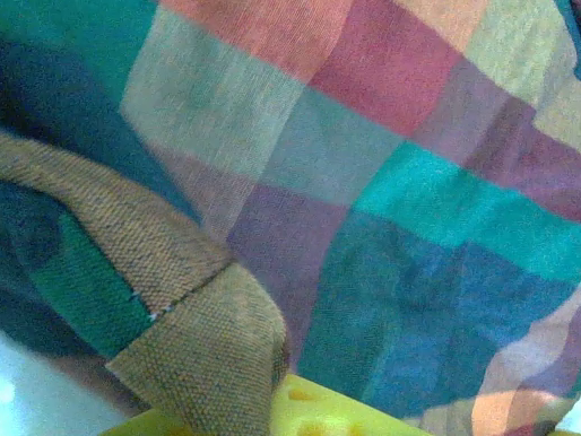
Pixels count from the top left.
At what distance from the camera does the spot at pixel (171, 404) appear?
Maybe 63 millimeters.
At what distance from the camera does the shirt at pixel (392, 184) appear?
Maybe 201 millimeters.
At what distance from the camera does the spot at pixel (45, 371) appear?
Maybe 150 millimeters.
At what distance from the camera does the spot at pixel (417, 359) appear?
Maybe 253 millimeters.
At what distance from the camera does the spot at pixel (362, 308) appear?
Maybe 222 millimeters.
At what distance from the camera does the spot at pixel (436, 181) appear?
Maybe 208 millimeters.
